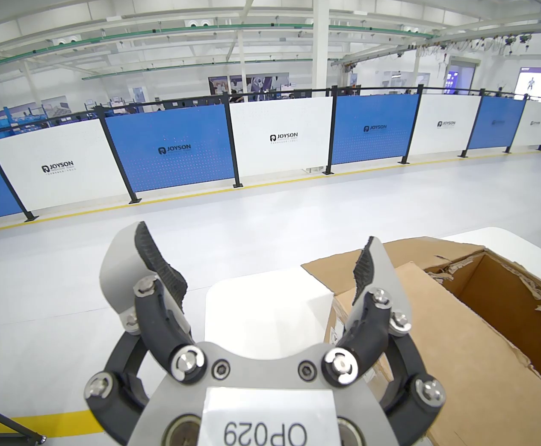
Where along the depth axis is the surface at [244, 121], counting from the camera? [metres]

2.604 m

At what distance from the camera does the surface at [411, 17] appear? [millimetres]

6456 mm

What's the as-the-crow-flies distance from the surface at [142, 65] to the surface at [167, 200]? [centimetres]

761.5 cm

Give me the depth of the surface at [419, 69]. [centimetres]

795.6 cm

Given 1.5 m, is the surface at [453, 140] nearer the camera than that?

no

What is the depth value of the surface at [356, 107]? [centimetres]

286.4 cm

